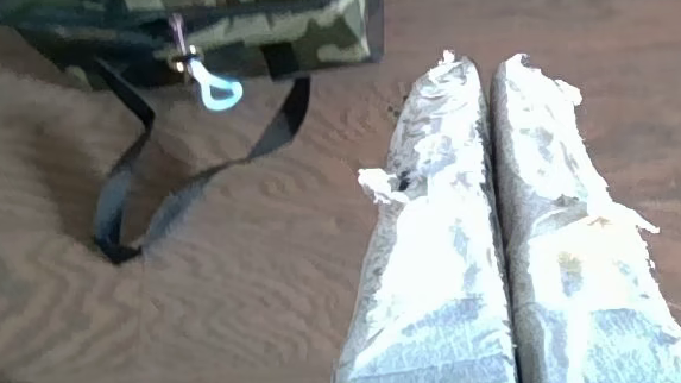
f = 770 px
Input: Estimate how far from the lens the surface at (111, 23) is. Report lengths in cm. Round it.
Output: Roughly 62 centimetres from the viewpoint.
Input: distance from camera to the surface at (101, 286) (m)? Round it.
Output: Roughly 0.72 metres from the viewpoint.
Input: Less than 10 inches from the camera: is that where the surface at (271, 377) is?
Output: no
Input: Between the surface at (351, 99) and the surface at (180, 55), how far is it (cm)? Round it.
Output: They're about 17 centimetres apart.
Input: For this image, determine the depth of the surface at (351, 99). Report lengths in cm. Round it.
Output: 73 centimetres.
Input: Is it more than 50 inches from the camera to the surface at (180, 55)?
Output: no
